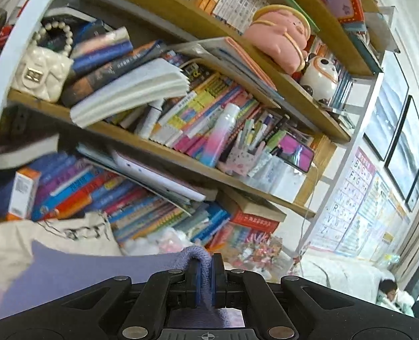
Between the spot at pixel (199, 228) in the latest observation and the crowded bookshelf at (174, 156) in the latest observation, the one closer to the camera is the crowded bookshelf at (174, 156) in the latest observation.
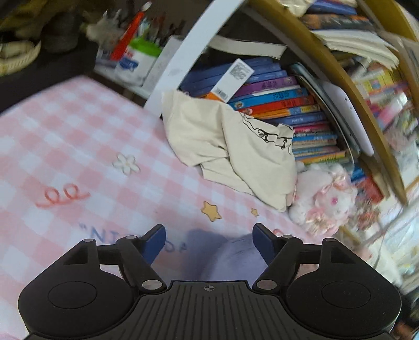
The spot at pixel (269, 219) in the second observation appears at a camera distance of 38.0 centimetres.
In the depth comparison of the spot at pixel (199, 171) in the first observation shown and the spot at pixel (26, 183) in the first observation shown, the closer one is the spot at pixel (26, 183) in the first observation shown.
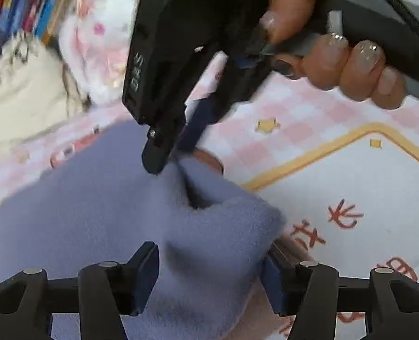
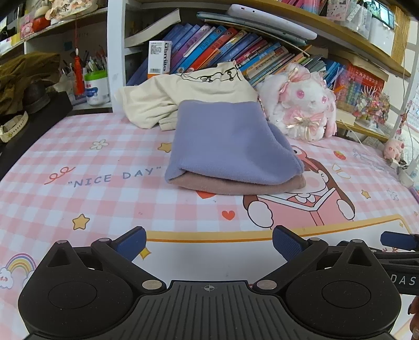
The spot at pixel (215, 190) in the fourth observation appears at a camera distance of 25.8 centimetres.
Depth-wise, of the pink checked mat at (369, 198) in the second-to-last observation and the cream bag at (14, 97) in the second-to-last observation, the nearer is the pink checked mat.
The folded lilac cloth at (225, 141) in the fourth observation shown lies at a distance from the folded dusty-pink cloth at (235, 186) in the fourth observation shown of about 6.6 centimetres.
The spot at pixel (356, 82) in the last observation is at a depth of 43.1 centimetres.
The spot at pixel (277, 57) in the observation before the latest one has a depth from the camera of 15.5 centimetres.
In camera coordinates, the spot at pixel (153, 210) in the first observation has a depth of 59.4 centimetres.
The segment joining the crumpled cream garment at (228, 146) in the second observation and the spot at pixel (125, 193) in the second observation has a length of 21.1 centimetres.
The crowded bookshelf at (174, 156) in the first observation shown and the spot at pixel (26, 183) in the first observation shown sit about 30.9 centimetres from each other.
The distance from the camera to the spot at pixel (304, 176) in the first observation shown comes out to 69.5 centimetres.
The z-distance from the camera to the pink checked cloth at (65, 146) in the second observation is 19.7 centimetres.
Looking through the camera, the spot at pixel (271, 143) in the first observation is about 59.1 centimetres away.
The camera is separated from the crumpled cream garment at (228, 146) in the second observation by 36.0 centimetres.
